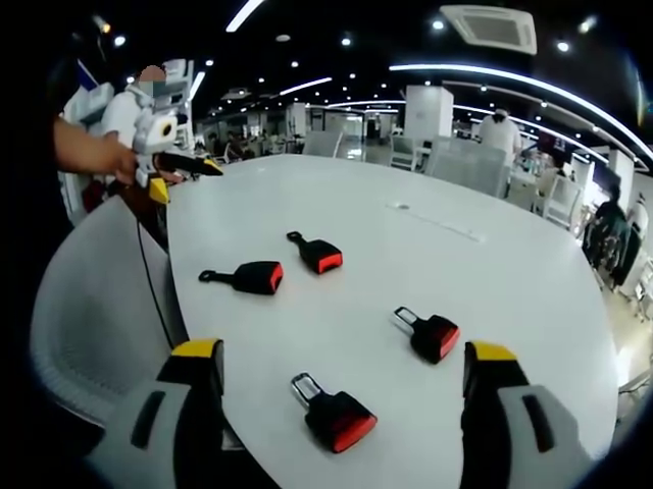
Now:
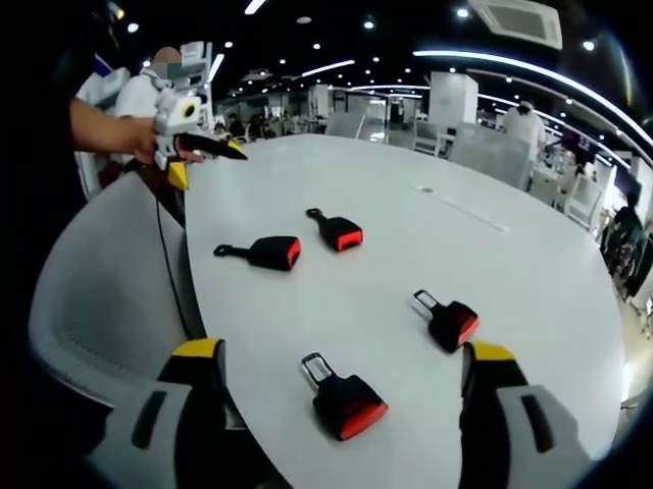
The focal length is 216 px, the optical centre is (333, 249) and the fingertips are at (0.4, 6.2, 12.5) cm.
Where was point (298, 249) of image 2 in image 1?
[280, 273]
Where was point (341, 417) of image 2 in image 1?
[333, 431]
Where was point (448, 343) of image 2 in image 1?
[431, 356]
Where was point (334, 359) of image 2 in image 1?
[321, 378]
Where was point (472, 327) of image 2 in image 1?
[453, 338]
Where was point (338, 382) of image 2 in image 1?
[327, 399]
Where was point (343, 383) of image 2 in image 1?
[332, 399]
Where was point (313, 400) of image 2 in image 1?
[305, 417]
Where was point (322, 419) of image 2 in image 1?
[315, 433]
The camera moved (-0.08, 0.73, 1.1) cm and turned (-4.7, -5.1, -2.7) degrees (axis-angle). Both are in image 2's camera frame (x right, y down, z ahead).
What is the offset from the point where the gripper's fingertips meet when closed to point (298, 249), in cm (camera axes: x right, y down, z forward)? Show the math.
In image 1: (280, 273)
Lens distortion: small
With the camera's turn undone = (280, 273) rotated by (4.7, 5.1, 2.7) degrees = (300, 253)
Shift in y = 253 - 249 = 4 px, too small to triangulate
Depth by eye: about 32.4 cm
Right of the camera: about -5.4 cm
Down from the camera: about -0.1 cm
Offset = (right, down, depth) - fingertips = (-5.4, -0.1, 32.4) - (0.4, 6.2, 12.5) = (-5.8, -6.3, 19.9) cm
Would the fingertips close on that exact spot? no
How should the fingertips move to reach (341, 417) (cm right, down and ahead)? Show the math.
In image 1: (333, 431)
Lens distortion: too large to triangulate
Depth by eye: about 12.8 cm
Right of the camera: about 0.6 cm
Down from the camera: about 12.8 cm
Offset = (right, down, depth) - fingertips = (0.6, 12.8, 12.8) - (0.4, 6.2, 12.5) = (0.2, 6.6, 0.3) cm
Would the fingertips close on that exact spot? no
